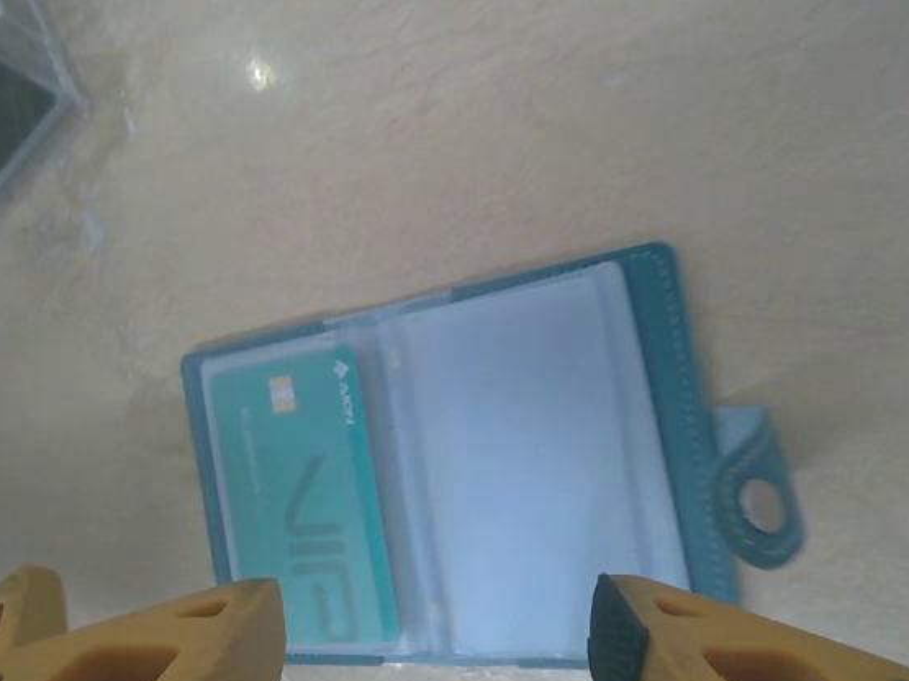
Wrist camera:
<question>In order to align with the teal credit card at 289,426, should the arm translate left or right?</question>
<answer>left</answer>
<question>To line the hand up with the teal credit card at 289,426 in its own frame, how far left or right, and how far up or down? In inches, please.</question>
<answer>1.9 left, 1.2 down</answer>
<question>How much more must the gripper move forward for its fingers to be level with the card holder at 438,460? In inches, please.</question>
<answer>3.1</answer>
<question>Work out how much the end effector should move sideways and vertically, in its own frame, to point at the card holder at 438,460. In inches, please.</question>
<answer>0.1 left, 1.1 down</answer>
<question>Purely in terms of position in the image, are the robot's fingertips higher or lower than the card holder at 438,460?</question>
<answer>lower</answer>
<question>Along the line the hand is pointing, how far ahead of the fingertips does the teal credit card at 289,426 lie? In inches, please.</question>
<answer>3.9</answer>
